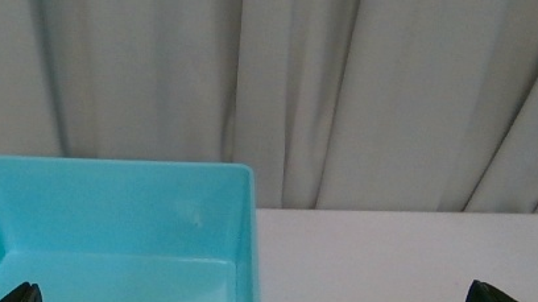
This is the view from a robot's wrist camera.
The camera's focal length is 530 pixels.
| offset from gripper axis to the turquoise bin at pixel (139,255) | left 6.4cm, down 24.0cm |
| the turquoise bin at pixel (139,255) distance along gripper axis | 31.2cm |
